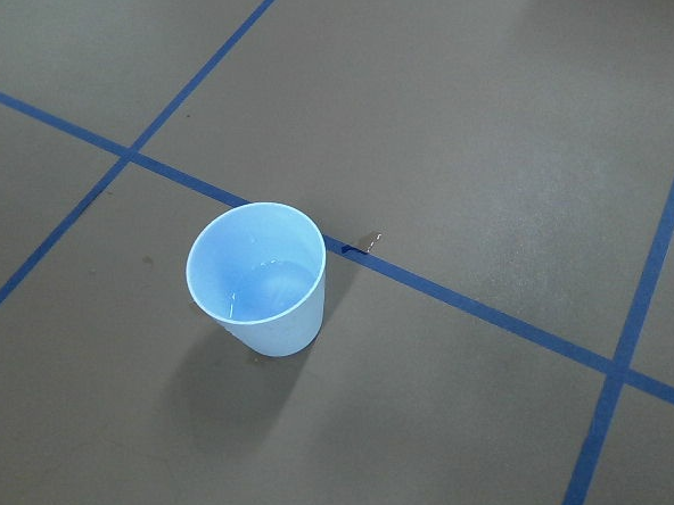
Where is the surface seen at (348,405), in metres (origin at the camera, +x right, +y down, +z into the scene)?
(0.007, 0.095, 0.326)

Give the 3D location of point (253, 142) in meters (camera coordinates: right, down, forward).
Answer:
(-0.070, -0.092, 0.437)

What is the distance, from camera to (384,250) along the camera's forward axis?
14.83 inches

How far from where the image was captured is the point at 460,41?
1.545 ft

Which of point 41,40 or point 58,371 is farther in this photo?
point 41,40

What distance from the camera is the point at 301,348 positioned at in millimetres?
340

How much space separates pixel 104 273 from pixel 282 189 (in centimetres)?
14.8

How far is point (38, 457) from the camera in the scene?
1.077ft

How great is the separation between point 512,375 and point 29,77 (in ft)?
1.66

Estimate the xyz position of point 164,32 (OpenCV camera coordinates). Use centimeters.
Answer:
(-17.0, -21.8, 51.6)

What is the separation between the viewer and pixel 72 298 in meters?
0.38

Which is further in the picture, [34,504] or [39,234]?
[39,234]

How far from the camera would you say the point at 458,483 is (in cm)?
29.9

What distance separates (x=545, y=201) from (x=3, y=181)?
0.44 m

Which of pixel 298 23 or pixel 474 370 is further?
pixel 298 23

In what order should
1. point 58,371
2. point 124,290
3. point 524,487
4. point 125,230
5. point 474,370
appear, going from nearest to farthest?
point 524,487, point 474,370, point 58,371, point 124,290, point 125,230

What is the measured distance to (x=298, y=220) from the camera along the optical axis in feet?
1.00

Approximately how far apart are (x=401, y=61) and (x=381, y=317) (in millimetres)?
243

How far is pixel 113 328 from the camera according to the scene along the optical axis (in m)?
0.37

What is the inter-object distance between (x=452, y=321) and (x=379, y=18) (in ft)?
1.01

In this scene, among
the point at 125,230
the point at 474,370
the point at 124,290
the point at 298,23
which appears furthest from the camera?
the point at 298,23

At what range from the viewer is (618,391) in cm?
31.5

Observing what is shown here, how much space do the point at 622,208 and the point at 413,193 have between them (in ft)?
0.48
